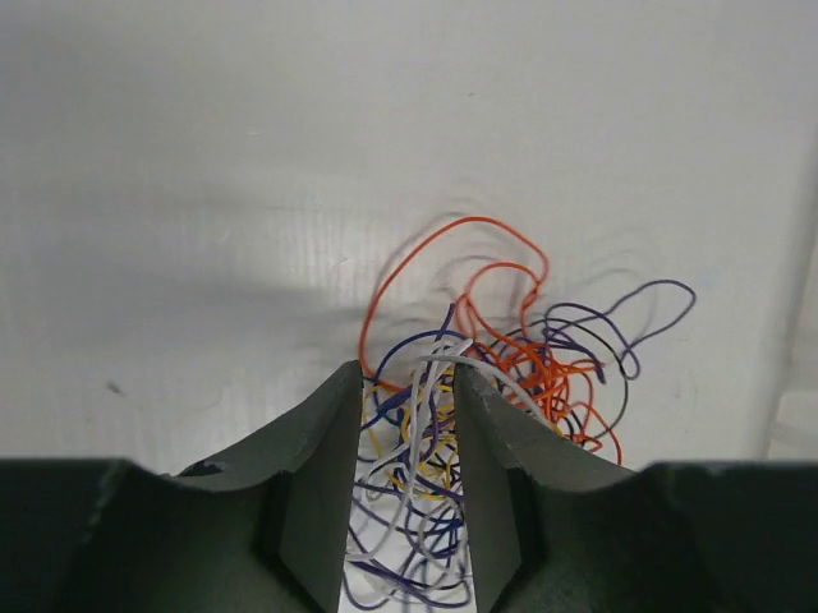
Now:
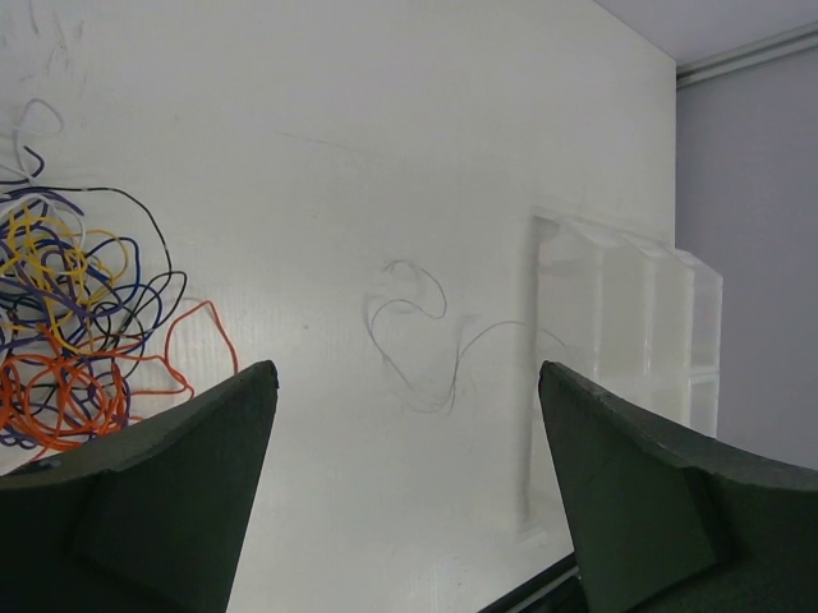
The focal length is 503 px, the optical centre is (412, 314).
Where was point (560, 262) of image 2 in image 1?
out of view
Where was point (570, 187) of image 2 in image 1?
out of view
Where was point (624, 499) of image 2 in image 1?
on the gripper
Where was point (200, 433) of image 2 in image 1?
on the gripper
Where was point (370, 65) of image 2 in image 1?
out of view
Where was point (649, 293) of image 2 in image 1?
out of view
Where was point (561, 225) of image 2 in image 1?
out of view
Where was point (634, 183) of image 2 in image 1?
out of view
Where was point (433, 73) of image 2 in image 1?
out of view
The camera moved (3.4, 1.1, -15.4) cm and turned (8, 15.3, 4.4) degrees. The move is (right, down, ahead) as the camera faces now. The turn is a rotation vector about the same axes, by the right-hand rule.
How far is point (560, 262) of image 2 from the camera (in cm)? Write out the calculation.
In image 1: out of view, so can't triangulate
Depth by eye ≈ 53.6 cm
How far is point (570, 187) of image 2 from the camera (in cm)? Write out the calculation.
In image 1: out of view, so can't triangulate
Depth by eye ≈ 60.1 cm
